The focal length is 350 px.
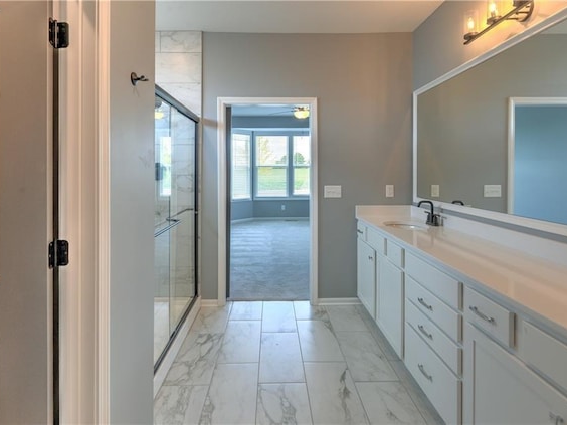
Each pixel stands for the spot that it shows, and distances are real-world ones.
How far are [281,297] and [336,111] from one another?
6.74ft

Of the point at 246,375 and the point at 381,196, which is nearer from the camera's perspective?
the point at 246,375

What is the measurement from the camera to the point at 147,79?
1.56m

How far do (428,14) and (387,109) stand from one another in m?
0.86

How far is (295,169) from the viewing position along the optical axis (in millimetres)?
10401

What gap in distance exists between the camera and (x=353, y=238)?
3.56 m

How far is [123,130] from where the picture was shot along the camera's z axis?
4.37 ft

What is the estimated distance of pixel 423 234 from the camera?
2481 mm

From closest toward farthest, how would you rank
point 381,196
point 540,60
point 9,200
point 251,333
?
1. point 9,200
2. point 540,60
3. point 251,333
4. point 381,196

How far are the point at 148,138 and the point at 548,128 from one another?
199 centimetres

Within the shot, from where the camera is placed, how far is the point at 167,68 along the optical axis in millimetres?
3476

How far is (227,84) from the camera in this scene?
349cm

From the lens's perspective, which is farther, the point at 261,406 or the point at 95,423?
the point at 261,406

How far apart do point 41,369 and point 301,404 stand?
1.39 meters

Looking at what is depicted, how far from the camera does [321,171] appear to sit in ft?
11.5

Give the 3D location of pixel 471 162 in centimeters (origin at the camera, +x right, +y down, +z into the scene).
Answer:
(134, -36, 243)

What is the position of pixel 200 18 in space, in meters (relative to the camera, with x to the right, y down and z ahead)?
(-0.74, -1.74, 3.16)

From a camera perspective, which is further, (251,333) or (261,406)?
(251,333)

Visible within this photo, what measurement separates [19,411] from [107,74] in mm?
1073

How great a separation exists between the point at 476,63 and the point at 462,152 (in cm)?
61

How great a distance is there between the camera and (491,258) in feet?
5.73

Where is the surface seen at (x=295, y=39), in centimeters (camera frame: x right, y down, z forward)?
(12, -171, 345)

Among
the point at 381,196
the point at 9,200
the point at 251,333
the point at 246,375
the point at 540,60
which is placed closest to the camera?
the point at 9,200
